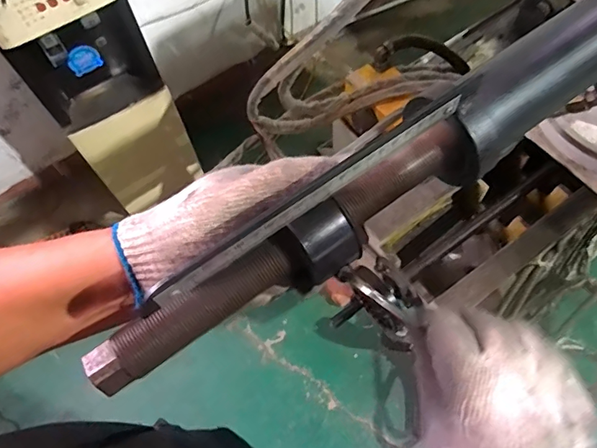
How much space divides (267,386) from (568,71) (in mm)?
1314

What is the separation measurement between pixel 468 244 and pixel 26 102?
1.35m

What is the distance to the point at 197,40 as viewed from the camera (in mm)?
1656

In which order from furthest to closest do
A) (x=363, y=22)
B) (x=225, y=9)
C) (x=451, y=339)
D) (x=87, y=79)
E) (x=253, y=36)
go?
1. (x=363, y=22)
2. (x=253, y=36)
3. (x=225, y=9)
4. (x=87, y=79)
5. (x=451, y=339)

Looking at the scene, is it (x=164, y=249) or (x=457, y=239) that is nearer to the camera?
(x=164, y=249)

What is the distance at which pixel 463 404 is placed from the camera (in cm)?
26.6

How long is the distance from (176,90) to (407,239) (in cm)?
112.9

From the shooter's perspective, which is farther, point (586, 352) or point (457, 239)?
point (586, 352)

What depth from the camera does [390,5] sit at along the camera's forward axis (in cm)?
209.8

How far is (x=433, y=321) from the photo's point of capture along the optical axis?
0.30 m

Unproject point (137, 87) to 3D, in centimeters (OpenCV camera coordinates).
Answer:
(-44.8, -37.9, 131.1)

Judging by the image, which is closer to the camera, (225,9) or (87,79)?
(87,79)

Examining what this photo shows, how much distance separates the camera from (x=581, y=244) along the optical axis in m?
1.29

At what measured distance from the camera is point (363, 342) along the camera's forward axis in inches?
59.23

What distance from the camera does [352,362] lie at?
1490 millimetres

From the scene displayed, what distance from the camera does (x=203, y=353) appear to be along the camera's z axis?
4.958ft

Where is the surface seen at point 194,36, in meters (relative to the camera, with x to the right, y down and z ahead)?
(-0.360, -0.650, 1.632)

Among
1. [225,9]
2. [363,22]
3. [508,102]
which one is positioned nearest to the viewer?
[508,102]

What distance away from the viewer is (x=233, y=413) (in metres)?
1.43

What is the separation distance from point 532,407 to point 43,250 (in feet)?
0.98

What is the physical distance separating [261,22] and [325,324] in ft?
3.69

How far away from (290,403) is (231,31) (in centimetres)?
129.1

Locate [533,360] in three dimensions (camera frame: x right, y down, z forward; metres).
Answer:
(0.142, 0.082, 0.284)
